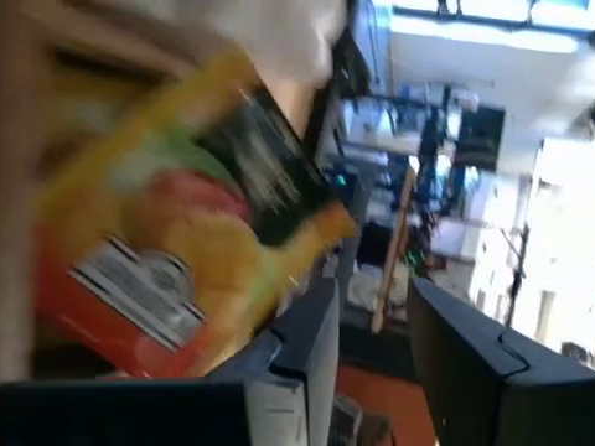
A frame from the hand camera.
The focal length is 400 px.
**What's the lateral misalignment of the orange tea packet at x=186, y=249 relative to the jaws? Measure in inches.**
Left: 2.1 inches.

**Is the orange tea packet at x=186, y=249 higher or lower than the gripper's aim point in the wrist camera, and by what distance? Measure in inches.**
Up: 0.4 inches.

